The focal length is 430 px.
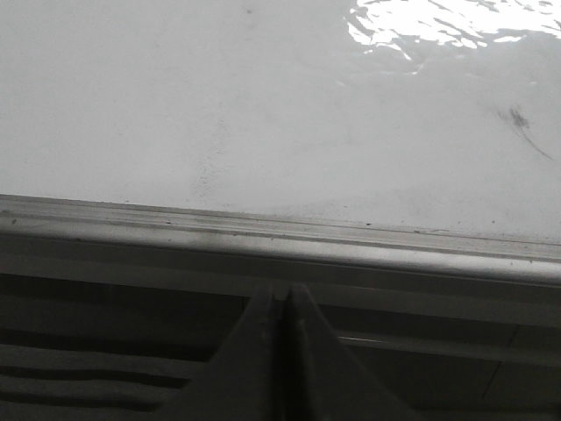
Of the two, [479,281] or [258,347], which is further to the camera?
[479,281]

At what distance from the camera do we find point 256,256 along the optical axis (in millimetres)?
211

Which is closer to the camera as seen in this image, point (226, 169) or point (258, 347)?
point (258, 347)

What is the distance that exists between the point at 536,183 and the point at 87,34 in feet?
0.805

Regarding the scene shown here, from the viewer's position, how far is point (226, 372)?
72mm

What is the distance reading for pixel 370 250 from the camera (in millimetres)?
207

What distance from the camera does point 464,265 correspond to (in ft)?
0.660

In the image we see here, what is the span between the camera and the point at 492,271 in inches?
7.88

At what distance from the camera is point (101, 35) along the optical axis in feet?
0.780

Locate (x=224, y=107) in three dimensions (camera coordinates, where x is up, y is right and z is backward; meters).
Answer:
(0.044, -0.030, -0.228)

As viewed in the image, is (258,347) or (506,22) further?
(506,22)

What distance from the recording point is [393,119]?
21.8cm

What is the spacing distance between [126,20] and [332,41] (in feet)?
0.371

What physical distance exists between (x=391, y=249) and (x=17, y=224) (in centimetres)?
19.3

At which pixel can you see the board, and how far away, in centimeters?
(264,113), 22.5 centimeters

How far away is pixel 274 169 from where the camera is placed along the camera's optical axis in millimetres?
222

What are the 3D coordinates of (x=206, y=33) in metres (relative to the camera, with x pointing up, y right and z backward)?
(0.084, -0.040, -0.232)

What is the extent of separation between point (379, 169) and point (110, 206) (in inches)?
5.56
